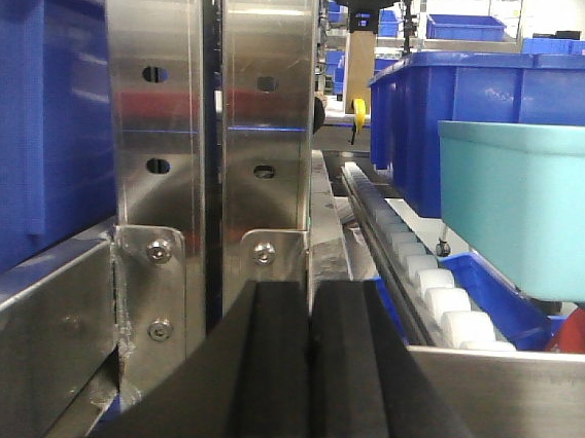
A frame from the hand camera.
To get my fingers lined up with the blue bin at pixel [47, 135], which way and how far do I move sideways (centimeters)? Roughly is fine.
left 14 cm
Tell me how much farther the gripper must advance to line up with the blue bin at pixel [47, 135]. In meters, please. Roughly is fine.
0.17 m
